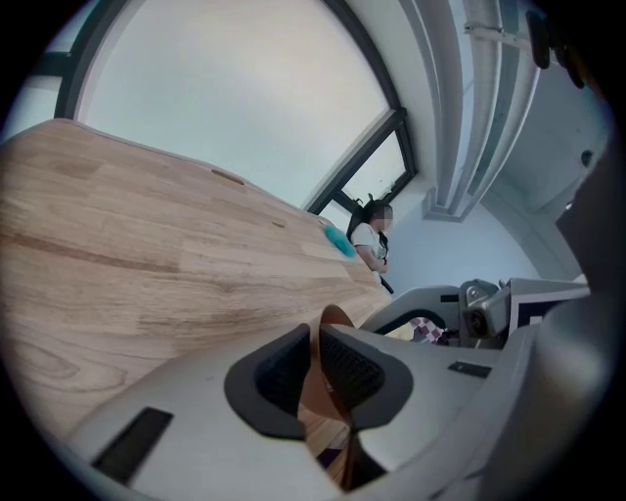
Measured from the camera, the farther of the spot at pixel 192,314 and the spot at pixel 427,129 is the spot at pixel 427,129.
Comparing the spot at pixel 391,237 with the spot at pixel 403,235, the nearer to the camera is the spot at pixel 391,237.
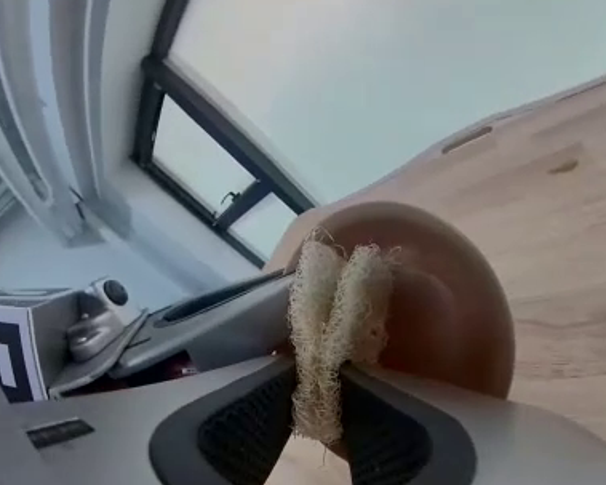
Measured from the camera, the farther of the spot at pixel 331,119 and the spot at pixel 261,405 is the spot at pixel 331,119.
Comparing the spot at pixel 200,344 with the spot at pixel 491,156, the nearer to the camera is the spot at pixel 200,344.
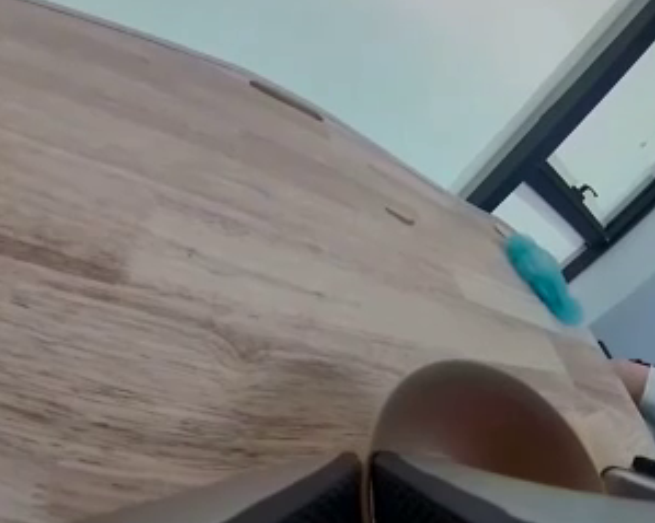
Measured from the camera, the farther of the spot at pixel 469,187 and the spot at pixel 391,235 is the spot at pixel 469,187.
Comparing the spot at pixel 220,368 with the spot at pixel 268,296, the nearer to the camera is the spot at pixel 220,368.
